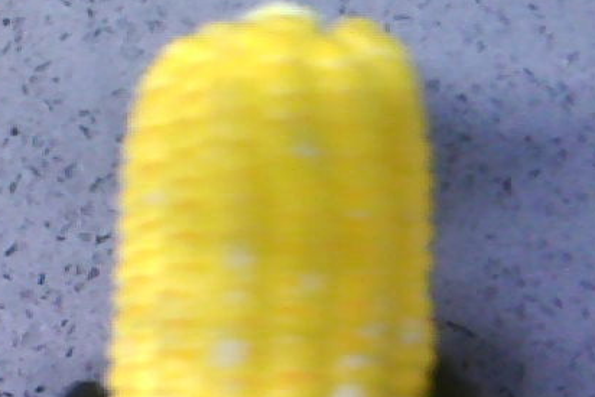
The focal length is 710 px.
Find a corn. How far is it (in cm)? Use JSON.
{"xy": [272, 348], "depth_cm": 8.9}
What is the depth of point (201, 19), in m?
0.152
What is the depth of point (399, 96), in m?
0.101
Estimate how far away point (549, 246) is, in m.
0.150
